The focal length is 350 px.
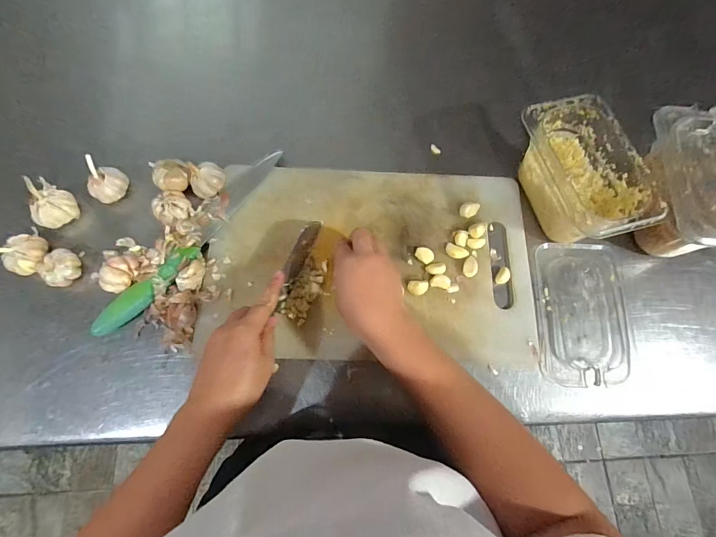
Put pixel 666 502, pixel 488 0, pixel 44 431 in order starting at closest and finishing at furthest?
pixel 44 431 < pixel 488 0 < pixel 666 502

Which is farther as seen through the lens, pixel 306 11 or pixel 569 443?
pixel 569 443

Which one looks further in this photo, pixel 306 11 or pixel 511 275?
pixel 306 11

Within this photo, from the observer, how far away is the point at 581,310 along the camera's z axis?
0.427m

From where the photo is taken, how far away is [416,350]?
320 mm

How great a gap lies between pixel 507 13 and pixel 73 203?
680 mm

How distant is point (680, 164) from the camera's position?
0.388 meters

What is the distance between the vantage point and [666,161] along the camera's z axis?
0.399 meters

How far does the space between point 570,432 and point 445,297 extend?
116.3 cm

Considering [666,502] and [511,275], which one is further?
[666,502]

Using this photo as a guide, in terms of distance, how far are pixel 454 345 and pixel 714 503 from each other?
151.4 cm

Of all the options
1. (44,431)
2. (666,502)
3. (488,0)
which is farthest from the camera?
(666,502)

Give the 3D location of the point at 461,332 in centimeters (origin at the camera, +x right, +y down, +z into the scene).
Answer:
(12.3, 7.7, 42.3)

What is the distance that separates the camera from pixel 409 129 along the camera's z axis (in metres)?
0.543

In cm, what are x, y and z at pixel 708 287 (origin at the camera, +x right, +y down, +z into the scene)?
(44.9, 2.5, 45.6)

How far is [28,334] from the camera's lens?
41.9 cm

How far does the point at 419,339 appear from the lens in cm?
32.6

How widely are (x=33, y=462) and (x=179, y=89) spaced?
1.393 m

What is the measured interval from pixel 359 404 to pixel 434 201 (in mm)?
271

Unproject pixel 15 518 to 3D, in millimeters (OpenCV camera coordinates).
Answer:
(-1111, 813, 1137)

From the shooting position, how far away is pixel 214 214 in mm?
450

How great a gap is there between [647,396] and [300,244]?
0.725 m

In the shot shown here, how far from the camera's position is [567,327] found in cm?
42.3
